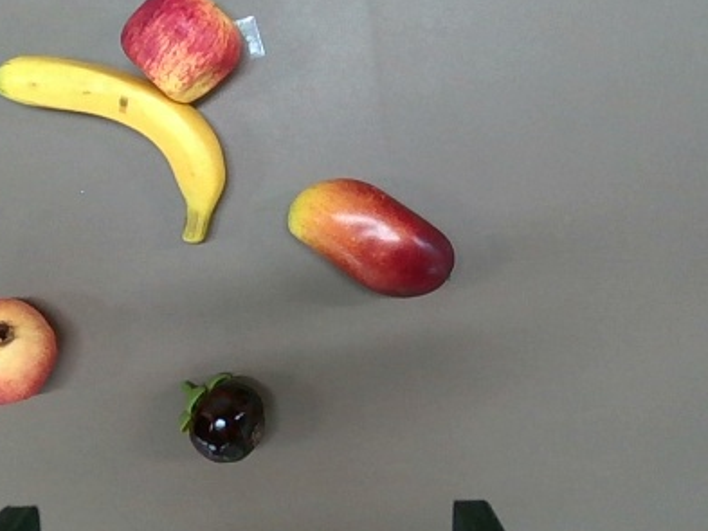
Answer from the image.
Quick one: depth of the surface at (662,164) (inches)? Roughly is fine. 21 in
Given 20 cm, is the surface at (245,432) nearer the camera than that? No
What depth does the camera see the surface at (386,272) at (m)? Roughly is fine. 0.49 m
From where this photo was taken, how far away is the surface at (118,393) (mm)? 549 mm
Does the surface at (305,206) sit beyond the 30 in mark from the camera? No
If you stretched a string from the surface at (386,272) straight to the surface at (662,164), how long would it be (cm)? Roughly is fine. 22 cm
